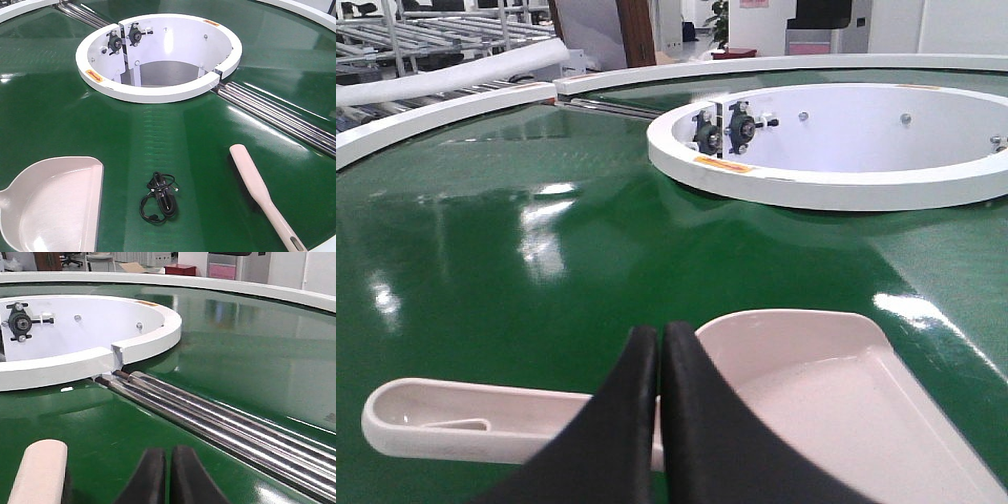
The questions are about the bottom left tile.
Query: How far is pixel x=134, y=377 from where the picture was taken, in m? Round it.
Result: about 0.66 m
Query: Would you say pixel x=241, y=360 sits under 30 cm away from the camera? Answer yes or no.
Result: no
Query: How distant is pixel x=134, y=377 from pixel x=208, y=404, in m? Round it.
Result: about 0.15 m
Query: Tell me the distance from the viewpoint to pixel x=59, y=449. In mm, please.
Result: about 348 mm
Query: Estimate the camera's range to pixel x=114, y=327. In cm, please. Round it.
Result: about 110 cm
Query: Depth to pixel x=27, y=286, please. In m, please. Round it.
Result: about 1.52 m
